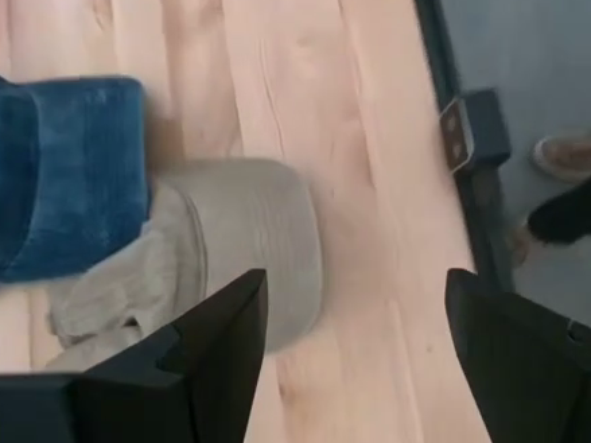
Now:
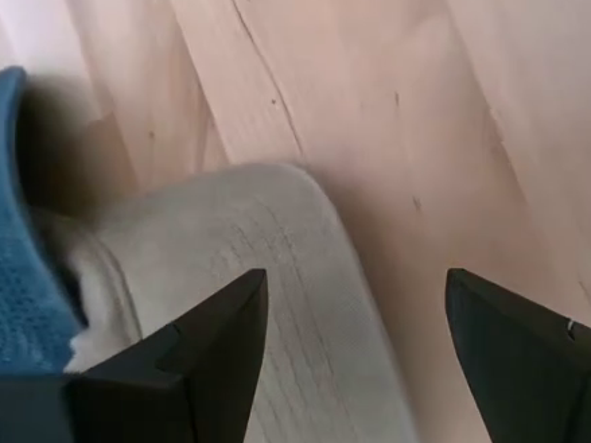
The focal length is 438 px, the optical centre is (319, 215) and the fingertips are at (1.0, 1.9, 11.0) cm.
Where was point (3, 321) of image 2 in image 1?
[98, 206]
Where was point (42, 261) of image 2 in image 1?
[144, 177]
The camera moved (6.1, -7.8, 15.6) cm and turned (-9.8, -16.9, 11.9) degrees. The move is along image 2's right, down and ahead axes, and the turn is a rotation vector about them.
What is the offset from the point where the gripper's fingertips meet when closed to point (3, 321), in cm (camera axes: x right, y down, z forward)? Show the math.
Same point in image 1: (98, 206)
Lens distortion: small
Corrected for the turn = (98, 206) rotated by (9.8, 16.9, -11.9) degrees = (236, 164)
Disparity in x = 236 - 3 = 233 px
Pixels from centre = 236 - 319 = -83 px
Depth = (focal length * move right - pixels from centre * move ahead) / disparity = (438 * 6.1 - (-83) * 15.6) / 233 = (2671.8 - (-1294.8)) / 233 = 3966.6 / 233 = 17.0 cm
Right of the camera: about -12.5 cm
Down from the camera: about 4.2 cm
Offset = (right, down, depth) - fingertips = (-12.5, 4.2, 17.0) - (1.0, 1.9, 11.0) = (-13.5, 2.3, 6.0) cm
Would the fingertips close on that exact spot? no
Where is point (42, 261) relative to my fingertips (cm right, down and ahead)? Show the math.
Same point in image 1: (144, 177)
Lens distortion: small
Corrected for the turn = (144, 177) rotated by (9.8, 16.9, -11.9) degrees = (267, 128)
Disparity in x = 267 - 42 = 225 px
Pixels from centre = 267 - 319 = -52 px
Depth = (focal length * move right - pixels from centre * move ahead) / disparity = (438 * 6.1 - (-52) * 15.6) / 225 = (2671.8 - (-811.2)) / 225 = 3483 / 225 = 15.5 cm
Right of the camera = (x - centre x) * depth / focal length = (42 - 319) * 15.5 / 438 = -9.8 cm
Down from the camera = (y - centre y) * depth / focal length = (261 - 215) * 15.5 / 438 = 1.6 cm
Offset = (right, down, depth) - fingertips = (-9.8, 1.6, 15.5) - (1.0, 1.9, 11.0) = (-10.8, -0.3, 4.5) cm
Would the fingertips close on that exact spot? no
